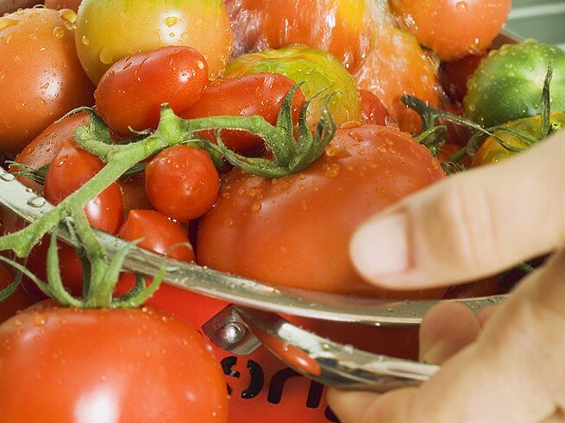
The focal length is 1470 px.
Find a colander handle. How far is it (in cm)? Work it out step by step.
Location: (312, 351)
Edges: (206, 322), (421, 383)
Size in the image = √((421 - 206)² + (383 - 322)²) = 223 px
Physical size ≈ 5.7 cm
Depth = focal length × physical size / size in the image = 1470 × 5.7 / 223 = 37.6 cm
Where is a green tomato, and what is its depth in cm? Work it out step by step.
Location: (149, 19)
Edges: (77, 19), (227, 17)
Size in the image = √((227 - 77)² + (19 - 17)²) = 150 px
Physical size ≈ 4.8 cm
Depth = focal length × physical size / size in the image = 1470 × 4.8 / 150 = 47.0 cm
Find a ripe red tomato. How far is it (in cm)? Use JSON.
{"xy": [94, 413], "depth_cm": 36.2}
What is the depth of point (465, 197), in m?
0.318
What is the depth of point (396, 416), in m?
0.369
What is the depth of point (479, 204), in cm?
31.8
